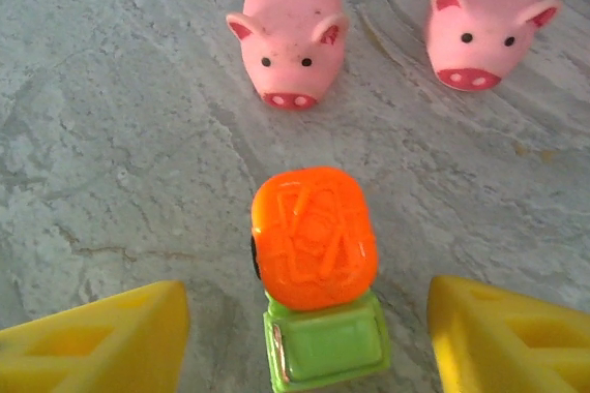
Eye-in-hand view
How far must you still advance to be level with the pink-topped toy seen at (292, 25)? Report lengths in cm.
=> 4.4 cm in the pointing direction.
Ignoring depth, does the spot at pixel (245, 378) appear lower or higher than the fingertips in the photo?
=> In the photo, the spot at pixel (245, 378) appears lower than the fingertips.
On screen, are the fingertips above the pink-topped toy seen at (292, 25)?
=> No.
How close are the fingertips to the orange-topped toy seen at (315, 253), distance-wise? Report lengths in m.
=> That's about 0.019 m.
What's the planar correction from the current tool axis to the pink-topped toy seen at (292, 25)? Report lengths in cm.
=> It's 0.4 cm to the left and 5.4 cm up.
